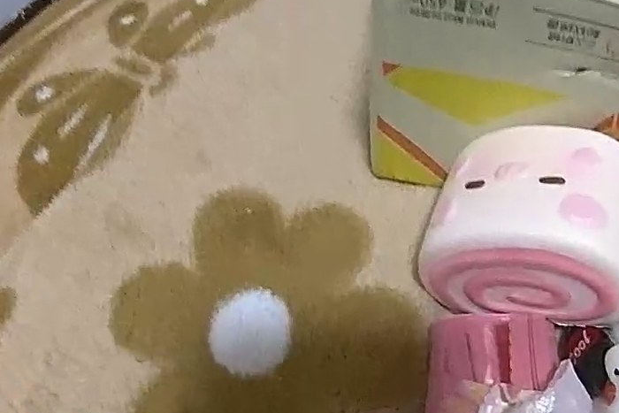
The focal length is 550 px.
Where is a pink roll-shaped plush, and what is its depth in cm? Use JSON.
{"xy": [546, 219], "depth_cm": 15.0}
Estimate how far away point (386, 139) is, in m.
0.20
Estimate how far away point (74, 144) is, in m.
0.25
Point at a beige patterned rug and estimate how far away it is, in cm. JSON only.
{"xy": [158, 151], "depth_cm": 23.4}
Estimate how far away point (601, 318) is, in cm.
16.3
